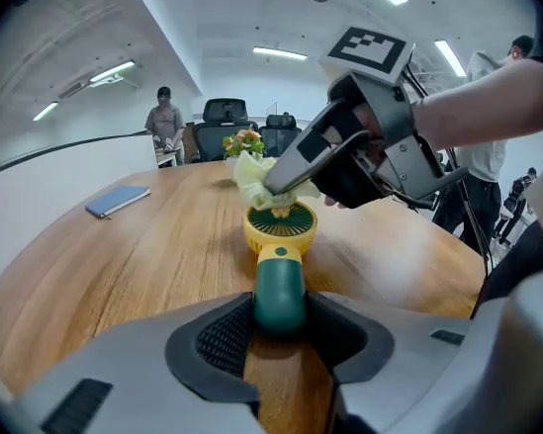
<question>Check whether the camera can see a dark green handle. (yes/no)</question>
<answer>Yes</answer>
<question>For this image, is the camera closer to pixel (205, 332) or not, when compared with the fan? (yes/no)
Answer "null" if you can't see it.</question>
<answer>Yes</answer>
